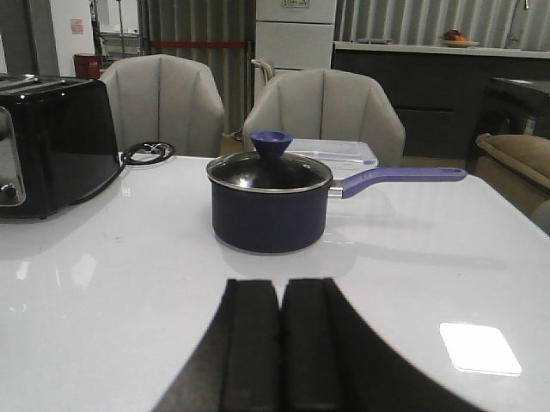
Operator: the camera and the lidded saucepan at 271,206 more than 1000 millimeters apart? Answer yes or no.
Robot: No
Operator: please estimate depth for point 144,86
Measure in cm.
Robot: 153.5 centimeters
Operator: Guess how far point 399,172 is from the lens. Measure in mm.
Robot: 572 millimeters
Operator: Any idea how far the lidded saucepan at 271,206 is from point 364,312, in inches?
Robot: 6.4 inches
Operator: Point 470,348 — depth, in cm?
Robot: 39.7 centimeters
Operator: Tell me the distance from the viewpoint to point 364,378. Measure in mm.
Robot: 74 millimeters
